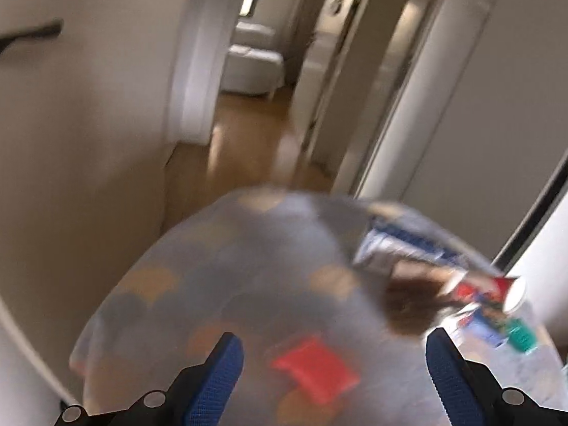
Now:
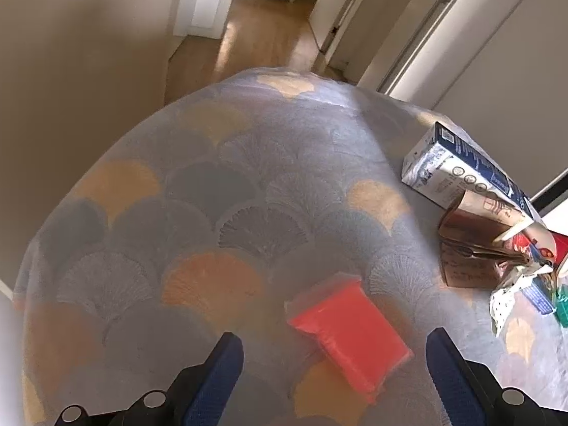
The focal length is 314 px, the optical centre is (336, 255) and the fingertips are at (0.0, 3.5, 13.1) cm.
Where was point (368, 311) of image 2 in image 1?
[328, 356]
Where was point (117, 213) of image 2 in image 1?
[152, 300]
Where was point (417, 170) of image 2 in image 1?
[361, 254]
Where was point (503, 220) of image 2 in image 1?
[434, 278]
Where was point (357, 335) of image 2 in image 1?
[316, 369]
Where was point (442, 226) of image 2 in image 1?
[387, 291]
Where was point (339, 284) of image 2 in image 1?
[305, 337]
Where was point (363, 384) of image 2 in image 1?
[325, 402]
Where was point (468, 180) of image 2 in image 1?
[400, 255]
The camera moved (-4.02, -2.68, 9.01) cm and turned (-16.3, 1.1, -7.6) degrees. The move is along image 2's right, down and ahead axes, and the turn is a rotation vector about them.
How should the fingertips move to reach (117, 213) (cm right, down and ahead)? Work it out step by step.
Match in image 1: (152, 300)
Lens distortion: too large to triangulate
Estimated depth ≈ 15.4 cm
Right of the camera ≈ -13.1 cm
Down from the camera ≈ -2.5 cm
Offset = (right, down, depth) − fingertips = (-13.1, -2.5, 15.4) − (0.0, 3.5, 13.1) = (-13.1, -6.0, 2.3) cm
Between the fingers? no
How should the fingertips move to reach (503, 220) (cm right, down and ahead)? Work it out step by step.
Match in image 1: (434, 278)
Lens distortion: too large to triangulate
Estimated depth ≈ 25.7 cm
Right of the camera ≈ 15.4 cm
Down from the camera ≈ -3.2 cm
Offset = (right, down, depth) − fingertips = (15.4, -3.2, 25.7) − (0.0, 3.5, 13.1) = (15.4, -6.7, 12.6) cm
Between the fingers? no
